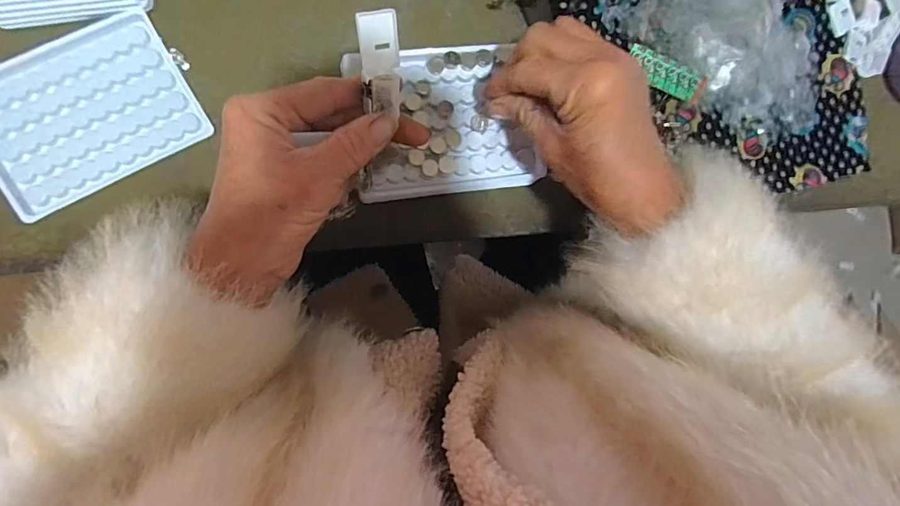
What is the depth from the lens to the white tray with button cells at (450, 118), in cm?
31.4
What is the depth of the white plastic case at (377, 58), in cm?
23.4
